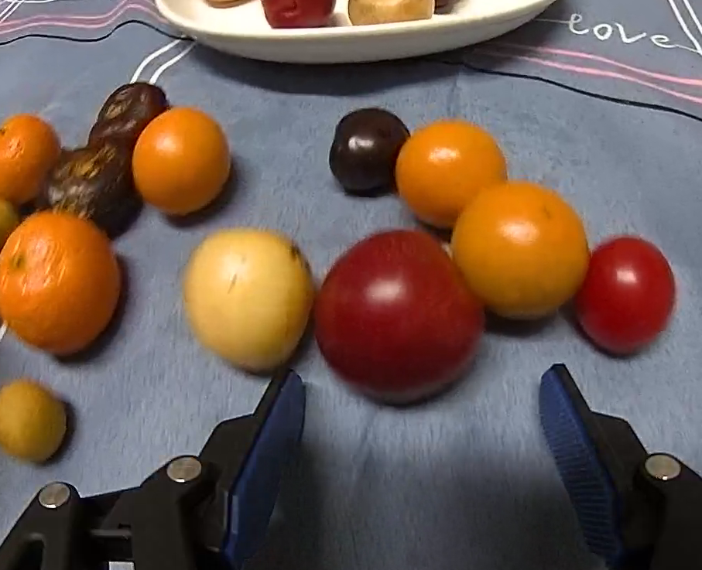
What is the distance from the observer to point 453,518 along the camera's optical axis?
10.9 cm

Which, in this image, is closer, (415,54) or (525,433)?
(525,433)

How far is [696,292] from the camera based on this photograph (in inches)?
5.13

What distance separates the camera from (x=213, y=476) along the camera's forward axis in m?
0.08

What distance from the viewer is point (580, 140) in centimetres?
17.1

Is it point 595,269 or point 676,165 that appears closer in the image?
point 595,269

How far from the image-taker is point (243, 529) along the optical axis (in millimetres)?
74

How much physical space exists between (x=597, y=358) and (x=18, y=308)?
17.6 cm

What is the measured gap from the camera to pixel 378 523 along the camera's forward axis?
110mm

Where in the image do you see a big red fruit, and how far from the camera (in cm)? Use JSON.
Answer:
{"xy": [398, 315], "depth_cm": 10.4}

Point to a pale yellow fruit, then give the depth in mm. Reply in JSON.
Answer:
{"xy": [248, 297], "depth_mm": 114}

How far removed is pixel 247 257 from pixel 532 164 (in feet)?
0.37

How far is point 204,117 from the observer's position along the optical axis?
158mm

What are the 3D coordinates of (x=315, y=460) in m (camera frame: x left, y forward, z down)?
(0.010, 0.121, 0.047)

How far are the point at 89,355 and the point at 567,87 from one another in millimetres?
227

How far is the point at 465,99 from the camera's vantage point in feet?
0.62

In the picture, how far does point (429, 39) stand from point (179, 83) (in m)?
0.13

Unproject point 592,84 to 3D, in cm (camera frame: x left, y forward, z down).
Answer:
(-11.2, 18.9, -9.5)

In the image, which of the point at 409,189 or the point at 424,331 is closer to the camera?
the point at 424,331
